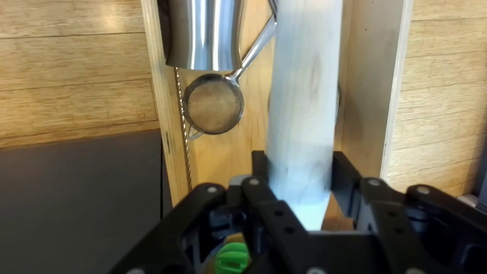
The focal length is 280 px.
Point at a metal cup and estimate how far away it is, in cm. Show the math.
Pixel: (205, 20)
Edge pixels: (170, 33), (239, 35)
Size in the image = sqrt((239 - 170)**2 + (35 - 33)**2) = 69 px
Real size ~ 6.8 cm
Depth = focal length * real size / size in the image = 280 * 6.8 / 69 = 27.6 cm
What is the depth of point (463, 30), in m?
1.160
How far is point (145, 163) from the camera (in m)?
0.655
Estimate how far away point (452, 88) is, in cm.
125.6
